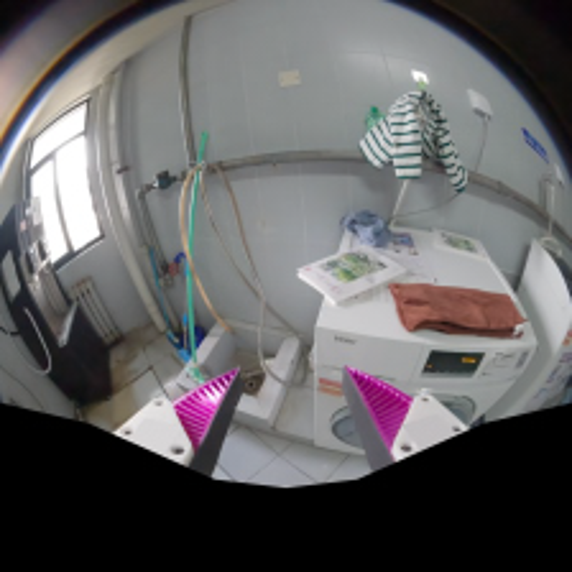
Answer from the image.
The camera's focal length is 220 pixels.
Question: which one closer to camera, the striped green-and-white garment at (414,134) or the tiled floor at (277,435)?
Answer: the striped green-and-white garment

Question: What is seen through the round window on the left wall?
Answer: The window on the left is not round; it is rectangular with a dark frame.

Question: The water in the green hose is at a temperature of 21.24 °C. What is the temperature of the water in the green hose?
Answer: 21.24 °C

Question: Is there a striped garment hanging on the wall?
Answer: Yes, a striped garment is hanging on the wall.

Question: Looking at this photo, what's the depth of point (323,246)?
Answer: approx. 0.981m

Question: i need the depth for point (323,381)
Answer: approx. 0.472m

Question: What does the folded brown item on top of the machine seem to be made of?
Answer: Soft fabric

Question: distance camera the reddish-brown towel at (458,310)
Answer: approx. 0.350m

